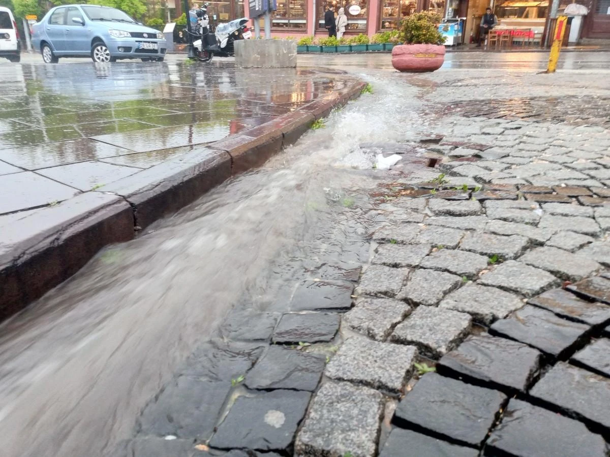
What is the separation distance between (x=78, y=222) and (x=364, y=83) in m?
6.84

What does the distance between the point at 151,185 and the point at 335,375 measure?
1765 millimetres

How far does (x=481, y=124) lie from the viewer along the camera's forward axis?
5574mm

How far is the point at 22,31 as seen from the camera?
116 feet

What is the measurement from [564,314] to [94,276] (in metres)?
2.01

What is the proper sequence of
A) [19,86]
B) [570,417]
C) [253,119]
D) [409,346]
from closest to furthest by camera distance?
[570,417] < [409,346] < [253,119] < [19,86]

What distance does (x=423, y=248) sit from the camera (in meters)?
2.54

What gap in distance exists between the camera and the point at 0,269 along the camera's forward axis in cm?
194

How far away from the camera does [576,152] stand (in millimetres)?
4219

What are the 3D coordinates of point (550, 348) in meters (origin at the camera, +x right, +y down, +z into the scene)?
(0.82, 0.40, 1.68)

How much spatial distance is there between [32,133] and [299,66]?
1007 centimetres

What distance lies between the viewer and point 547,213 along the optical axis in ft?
9.61

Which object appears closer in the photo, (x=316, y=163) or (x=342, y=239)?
(x=342, y=239)

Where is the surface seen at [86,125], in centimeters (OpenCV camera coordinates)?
(-195, -92, 447)

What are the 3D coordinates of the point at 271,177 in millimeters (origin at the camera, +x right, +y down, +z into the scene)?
(-259, -391, 3832)

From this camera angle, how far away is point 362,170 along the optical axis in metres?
4.00

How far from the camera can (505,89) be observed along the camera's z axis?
8297 millimetres

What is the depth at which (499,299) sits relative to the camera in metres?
2.00

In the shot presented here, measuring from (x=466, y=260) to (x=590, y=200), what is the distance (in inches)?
50.6

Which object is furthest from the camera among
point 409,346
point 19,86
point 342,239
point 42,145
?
point 19,86

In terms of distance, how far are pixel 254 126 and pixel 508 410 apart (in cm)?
366

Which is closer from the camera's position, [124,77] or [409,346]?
[409,346]
